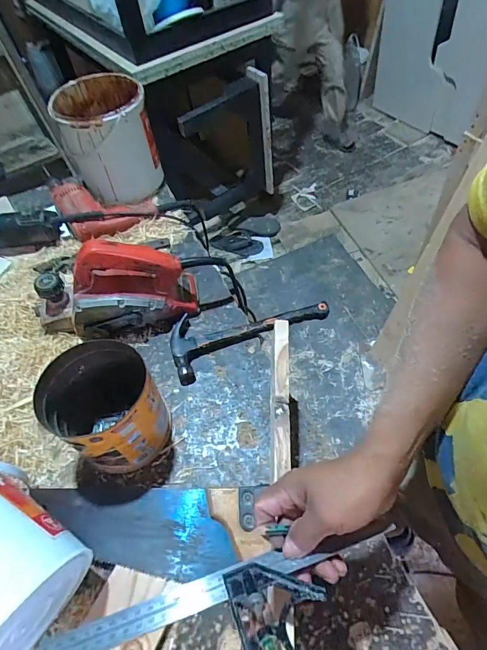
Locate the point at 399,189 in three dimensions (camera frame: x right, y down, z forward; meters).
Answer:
(0.765, -0.667, 1.923)

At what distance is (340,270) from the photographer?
1.687 m

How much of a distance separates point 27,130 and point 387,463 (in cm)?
271.4

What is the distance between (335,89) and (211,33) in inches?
37.68

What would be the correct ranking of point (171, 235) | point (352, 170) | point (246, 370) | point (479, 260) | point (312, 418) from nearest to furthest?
point (479, 260) → point (246, 370) → point (171, 235) → point (312, 418) → point (352, 170)

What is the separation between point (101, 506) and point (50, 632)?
0.431 ft

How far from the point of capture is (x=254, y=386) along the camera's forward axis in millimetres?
604

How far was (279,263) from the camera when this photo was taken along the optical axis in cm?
174.5

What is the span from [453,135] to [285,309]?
141.0 centimetres

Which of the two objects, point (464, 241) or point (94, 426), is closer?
point (464, 241)

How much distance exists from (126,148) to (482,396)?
79.9 cm

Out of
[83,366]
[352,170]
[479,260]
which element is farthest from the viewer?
[352,170]

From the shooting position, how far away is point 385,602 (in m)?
0.445

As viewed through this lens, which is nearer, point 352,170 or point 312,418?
point 312,418

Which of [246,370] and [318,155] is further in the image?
[318,155]

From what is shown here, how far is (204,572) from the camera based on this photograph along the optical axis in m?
0.453

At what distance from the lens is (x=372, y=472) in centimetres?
32.5

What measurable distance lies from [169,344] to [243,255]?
126.9 centimetres

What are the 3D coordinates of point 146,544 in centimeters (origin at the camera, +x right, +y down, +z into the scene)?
(-11.6, 26.4, 47.1)

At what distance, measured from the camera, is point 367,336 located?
57.70 inches

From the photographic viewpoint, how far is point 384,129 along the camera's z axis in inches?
86.75

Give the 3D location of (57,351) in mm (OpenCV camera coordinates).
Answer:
(-312, 45, 655)

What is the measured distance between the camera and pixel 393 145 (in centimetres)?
212.0
